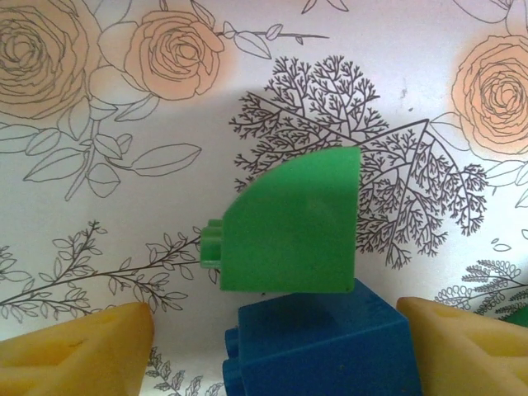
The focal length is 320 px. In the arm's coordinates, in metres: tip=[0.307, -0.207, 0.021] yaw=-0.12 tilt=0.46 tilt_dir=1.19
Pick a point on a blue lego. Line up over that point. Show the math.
Blue lego: pixel (318, 347)
Going straight down, the gripper lands at: (272, 316)
Gap right in the picture ≈ 0.007 m
Gap up in the picture ≈ 0.002 m
Picture right, in the arm's axes = (cos(yaw), sin(yaw)) = (cos(-0.12), sin(-0.12)) = (0.993, -0.120)
Picture up, in the arm's axes = (-sin(yaw), cos(yaw)) = (0.120, 0.993)
Move = gap right * picture right + gap up * picture up = 0.007 * (0.993, -0.120) + 0.002 * (0.120, 0.993) = (0.007, 0.001) m
New position = tip + move = (0.307, -0.207) + (0.007, 0.001) = (0.314, -0.206) m
Distance to move = sqrt(0.007^2 + 0.001^2) = 0.007 m
Lined up before moving (within 0.02 m)? 0.007 < 0.02, so yes
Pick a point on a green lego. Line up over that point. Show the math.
Green lego: pixel (289, 223)
Going straight down, the gripper lands at: (272, 316)
Gap right in the picture ≈ 0.000 m
Gap up in the picture ≈ 0.029 m
Picture right, in the arm's axes = (cos(yaw), sin(yaw)) = (cos(-0.12), sin(-0.12)) = (0.993, -0.120)
Picture up, in the arm's axes = (-sin(yaw), cos(yaw)) = (0.120, 0.993)
Move = gap right * picture right + gap up * picture up = 0.000 * (0.993, -0.120) + 0.029 * (0.120, 0.993) = (0.003, 0.029) m
New position = tip + move = (0.307, -0.207) + (0.003, 0.029) = (0.310, -0.178) m
Distance to move = sqrt(0.003^2 + 0.029^2) = 0.029 m
Lined up before moving (within 0.02 m)? 0.029 >= 0.02, so no
